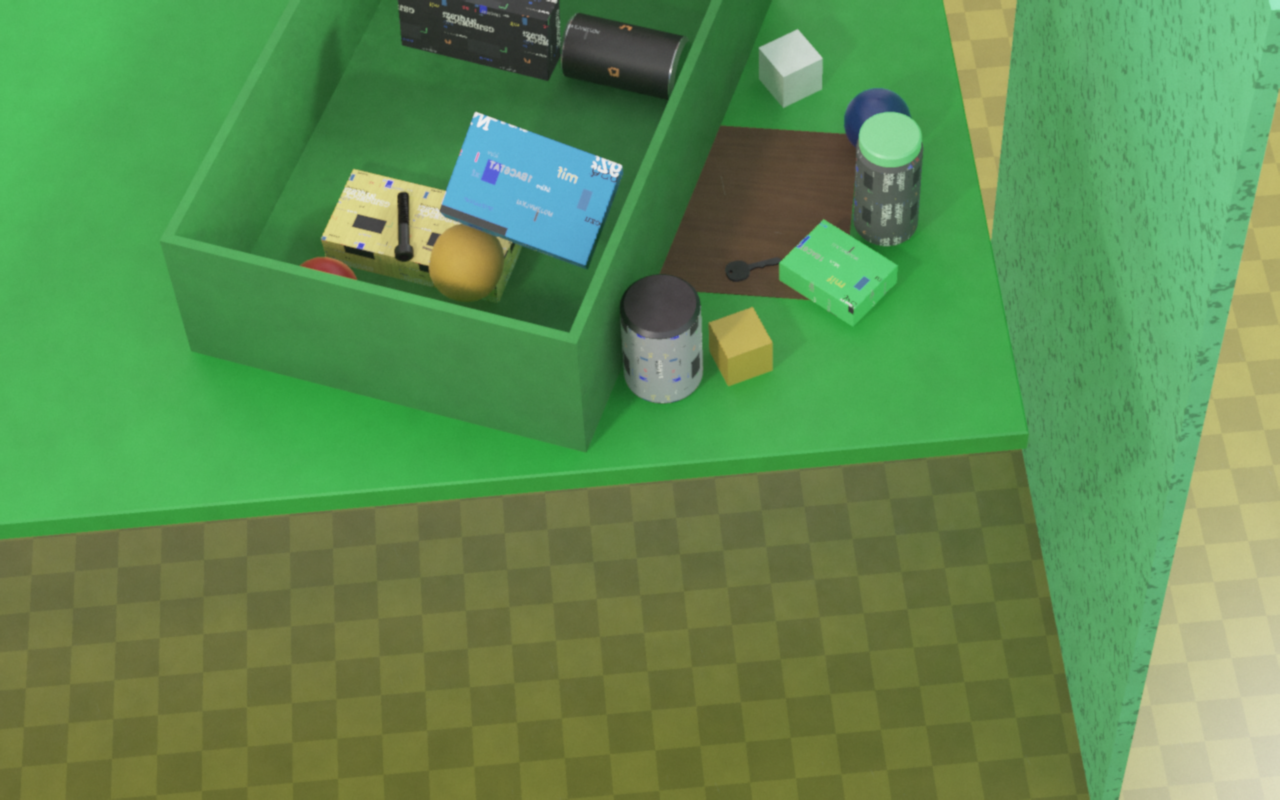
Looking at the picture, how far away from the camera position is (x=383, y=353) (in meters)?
2.569

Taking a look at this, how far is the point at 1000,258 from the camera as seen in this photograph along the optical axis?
11.821 feet

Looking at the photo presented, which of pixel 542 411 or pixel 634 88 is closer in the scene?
pixel 542 411

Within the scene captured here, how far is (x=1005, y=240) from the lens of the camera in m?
3.548

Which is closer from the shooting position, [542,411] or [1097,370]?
[542,411]

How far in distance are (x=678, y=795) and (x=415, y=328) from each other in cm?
97.6

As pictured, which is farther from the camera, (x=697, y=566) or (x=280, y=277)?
(x=697, y=566)

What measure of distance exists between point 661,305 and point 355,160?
0.424 meters

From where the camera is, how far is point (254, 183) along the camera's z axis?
270.4 centimetres

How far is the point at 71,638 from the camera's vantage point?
3.453 metres

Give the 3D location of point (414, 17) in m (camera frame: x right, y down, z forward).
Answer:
(-0.224, -0.380, 2.783)

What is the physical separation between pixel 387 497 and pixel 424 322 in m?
0.185

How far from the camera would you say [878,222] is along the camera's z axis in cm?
268.6

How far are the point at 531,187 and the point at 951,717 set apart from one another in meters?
1.086

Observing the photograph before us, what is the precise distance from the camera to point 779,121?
9.242ft

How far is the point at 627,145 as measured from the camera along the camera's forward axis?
280.2 centimetres

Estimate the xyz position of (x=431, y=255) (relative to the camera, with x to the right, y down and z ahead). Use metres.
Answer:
(-0.195, -0.135, 2.617)
